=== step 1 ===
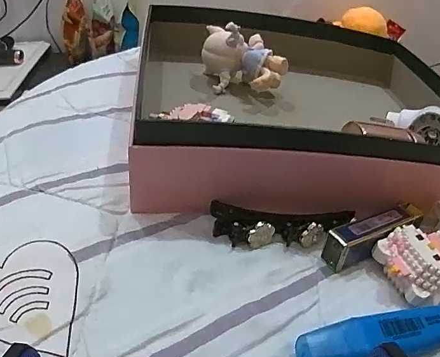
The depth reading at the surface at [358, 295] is 7.6 inches.
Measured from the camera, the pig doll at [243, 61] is 13.1 inches away.
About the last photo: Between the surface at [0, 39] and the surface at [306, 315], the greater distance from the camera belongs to the surface at [0, 39].
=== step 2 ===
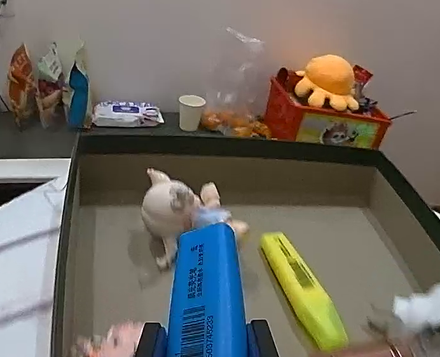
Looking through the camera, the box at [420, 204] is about 12.1 inches away.
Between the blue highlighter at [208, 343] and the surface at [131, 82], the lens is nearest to the blue highlighter at [208, 343].
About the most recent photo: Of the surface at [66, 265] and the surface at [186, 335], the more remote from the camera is the surface at [66, 265].
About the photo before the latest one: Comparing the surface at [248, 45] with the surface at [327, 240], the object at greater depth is the surface at [248, 45].
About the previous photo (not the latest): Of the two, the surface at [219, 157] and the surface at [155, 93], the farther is the surface at [155, 93].
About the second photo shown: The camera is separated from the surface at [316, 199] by 14.5 inches.
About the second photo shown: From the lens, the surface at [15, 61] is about 36.4 inches away.
